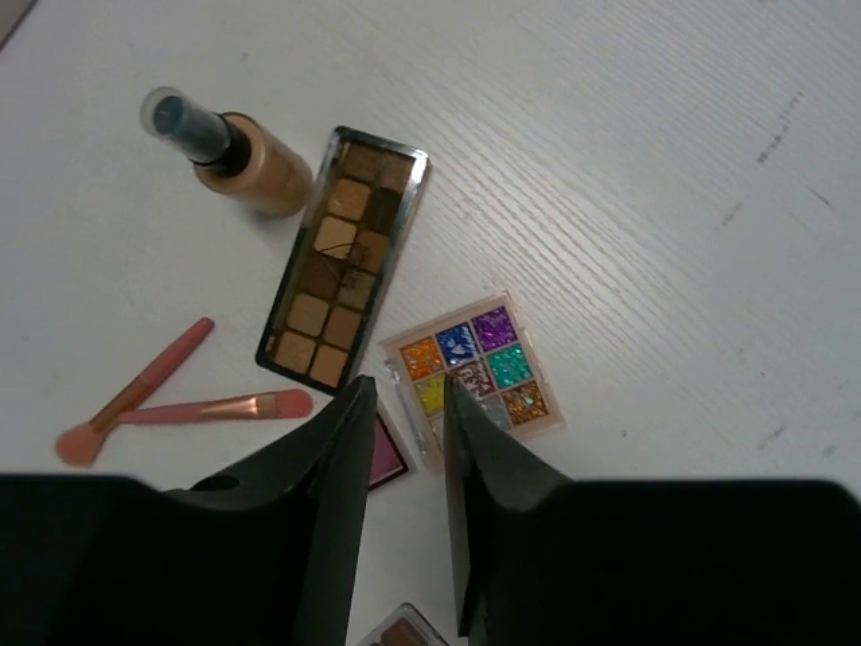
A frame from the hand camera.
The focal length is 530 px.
### Tell me which is closer to the gripper's fingertips, the multicolour palette @ (x=470, y=366) or the upright beige bottle @ (x=249, y=162).
the multicolour palette

### Quick check: is the brown-toned palette @ (x=342, y=257) more than 4 cm off the gripper's aim line?
yes

